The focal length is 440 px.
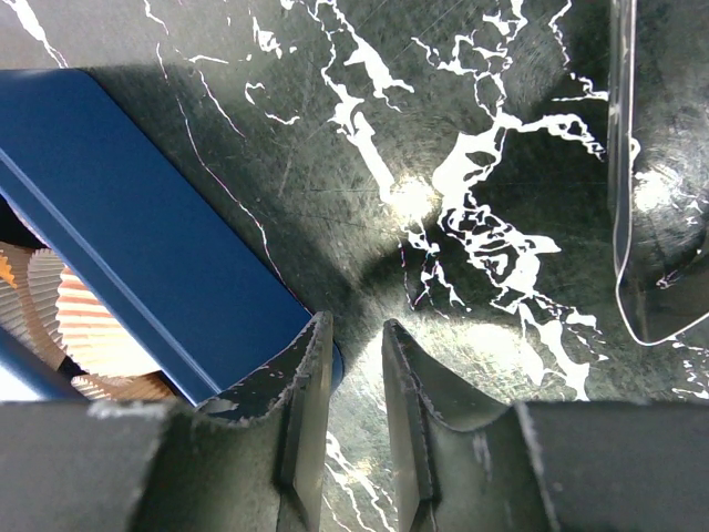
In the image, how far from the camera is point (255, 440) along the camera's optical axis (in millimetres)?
51

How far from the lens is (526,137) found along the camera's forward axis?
0.12m

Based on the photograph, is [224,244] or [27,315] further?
[27,315]

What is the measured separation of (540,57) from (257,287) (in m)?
0.12

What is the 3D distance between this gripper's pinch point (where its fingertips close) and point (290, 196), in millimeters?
53

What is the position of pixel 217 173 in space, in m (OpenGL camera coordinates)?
(-0.055, 0.038, -0.170)

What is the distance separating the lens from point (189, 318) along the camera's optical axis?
132mm

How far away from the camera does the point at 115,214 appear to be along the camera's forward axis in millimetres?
136

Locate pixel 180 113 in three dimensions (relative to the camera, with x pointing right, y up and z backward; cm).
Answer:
(-6.9, 6.0, -16.6)

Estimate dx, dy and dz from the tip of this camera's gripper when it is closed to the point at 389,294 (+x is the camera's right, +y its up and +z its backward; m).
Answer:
(0.013, 0.011, -0.007)

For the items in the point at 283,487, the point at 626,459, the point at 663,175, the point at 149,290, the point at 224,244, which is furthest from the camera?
the point at 224,244

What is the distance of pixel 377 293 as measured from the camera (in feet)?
0.52

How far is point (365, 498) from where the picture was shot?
21.5cm

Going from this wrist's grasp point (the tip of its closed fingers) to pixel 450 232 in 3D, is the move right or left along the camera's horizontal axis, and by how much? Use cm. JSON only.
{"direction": "right", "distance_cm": 3.0}

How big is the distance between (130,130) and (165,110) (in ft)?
0.05

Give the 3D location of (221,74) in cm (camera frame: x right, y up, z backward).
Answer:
(-4.8, 6.8, -15.0)

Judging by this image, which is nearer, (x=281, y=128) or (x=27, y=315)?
(x=281, y=128)

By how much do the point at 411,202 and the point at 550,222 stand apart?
0.136 feet

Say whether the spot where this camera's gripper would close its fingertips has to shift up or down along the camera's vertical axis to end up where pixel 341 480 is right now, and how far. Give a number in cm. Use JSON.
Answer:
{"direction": "down", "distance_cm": 8.6}

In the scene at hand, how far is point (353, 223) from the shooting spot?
0.495 feet

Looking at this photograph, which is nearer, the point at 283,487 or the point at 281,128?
the point at 283,487

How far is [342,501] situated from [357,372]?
91 millimetres

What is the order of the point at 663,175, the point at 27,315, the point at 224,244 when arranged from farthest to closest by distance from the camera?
1. the point at 27,315
2. the point at 224,244
3. the point at 663,175

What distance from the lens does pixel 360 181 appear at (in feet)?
0.47

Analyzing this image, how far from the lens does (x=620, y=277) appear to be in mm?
119

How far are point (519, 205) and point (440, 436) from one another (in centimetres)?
9.0

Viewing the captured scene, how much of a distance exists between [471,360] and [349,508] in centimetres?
12.6
